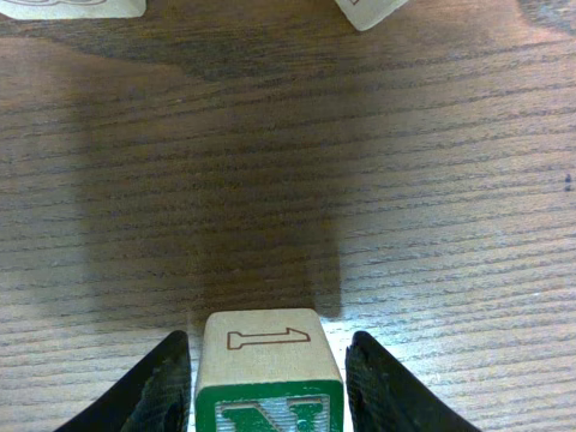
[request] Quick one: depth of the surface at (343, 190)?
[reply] About 3.9 inches
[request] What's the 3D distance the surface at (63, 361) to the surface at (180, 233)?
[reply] About 1.9 inches
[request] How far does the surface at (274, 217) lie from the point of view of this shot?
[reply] About 3.9 inches
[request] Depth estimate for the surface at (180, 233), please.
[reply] About 3.8 inches
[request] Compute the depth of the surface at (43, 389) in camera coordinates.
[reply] About 4.0 inches
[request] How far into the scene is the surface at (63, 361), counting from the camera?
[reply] About 3.9 inches
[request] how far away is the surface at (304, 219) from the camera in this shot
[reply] About 3.9 inches
